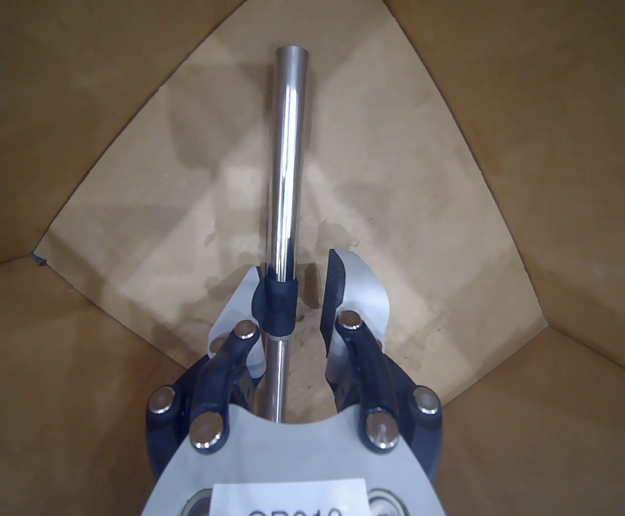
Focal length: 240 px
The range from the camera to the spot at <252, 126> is 5.0 inches.
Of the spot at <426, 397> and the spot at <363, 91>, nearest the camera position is the spot at <426, 397>.
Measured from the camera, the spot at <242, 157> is 5.2 inches away.
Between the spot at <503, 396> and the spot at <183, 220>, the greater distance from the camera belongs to the spot at <503, 396>.
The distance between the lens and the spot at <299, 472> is 2.2 inches.
